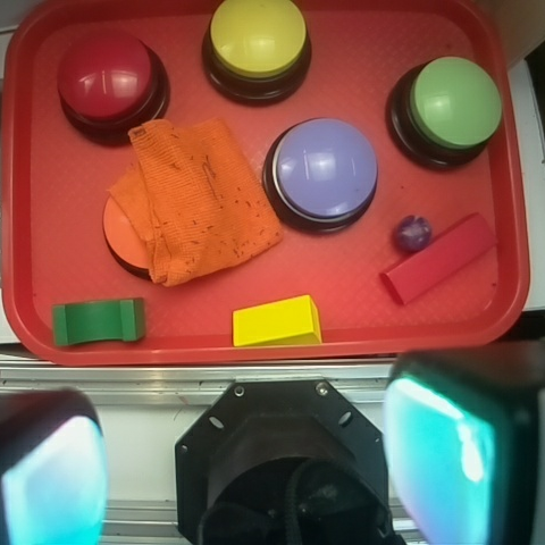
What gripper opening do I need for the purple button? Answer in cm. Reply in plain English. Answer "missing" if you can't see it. The real width of the purple button is roughly 7.3 cm.
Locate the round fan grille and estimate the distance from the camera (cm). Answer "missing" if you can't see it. missing
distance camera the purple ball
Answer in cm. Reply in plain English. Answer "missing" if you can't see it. The distance between the lens and the purple ball is 26.7 cm.
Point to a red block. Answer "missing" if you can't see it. 437,259
